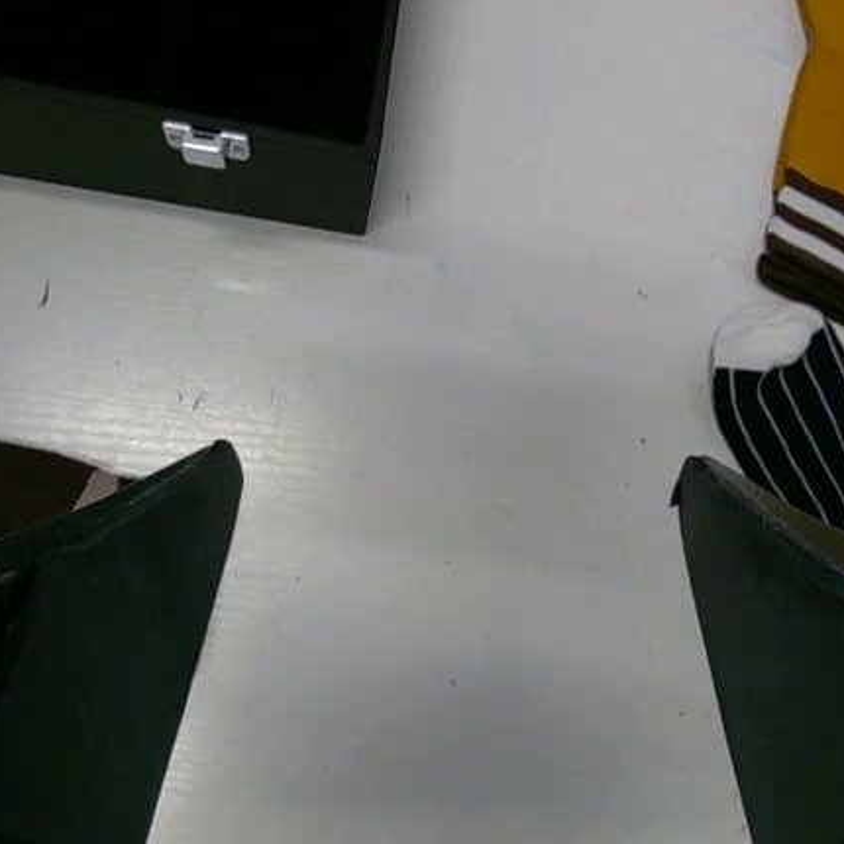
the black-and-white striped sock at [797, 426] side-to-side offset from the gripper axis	16.3 cm right.
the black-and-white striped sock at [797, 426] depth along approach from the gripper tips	15.1 cm.
